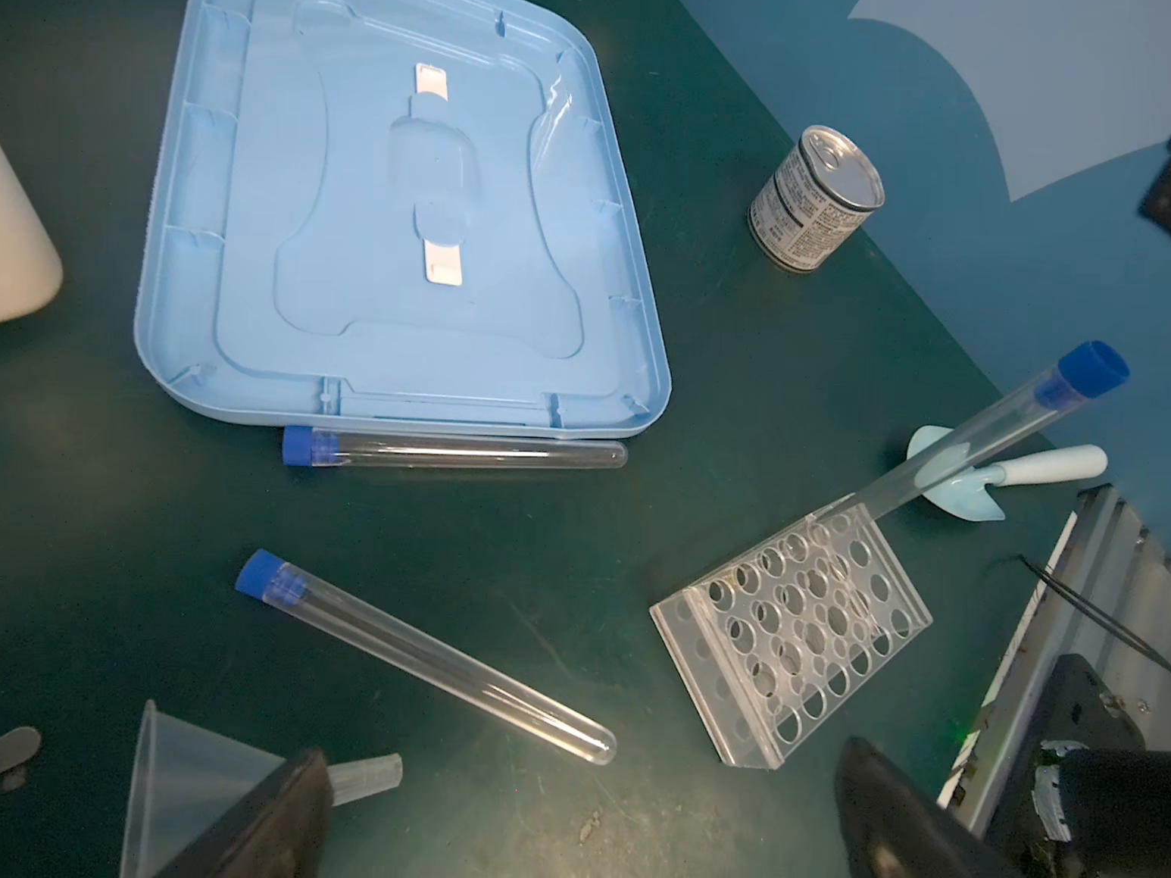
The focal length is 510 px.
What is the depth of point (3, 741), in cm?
15.5
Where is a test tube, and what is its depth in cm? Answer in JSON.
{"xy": [270, 579], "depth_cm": 18.8}
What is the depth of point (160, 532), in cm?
19.0
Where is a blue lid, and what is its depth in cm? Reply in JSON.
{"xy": [391, 156], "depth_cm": 29.0}
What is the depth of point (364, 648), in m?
0.20
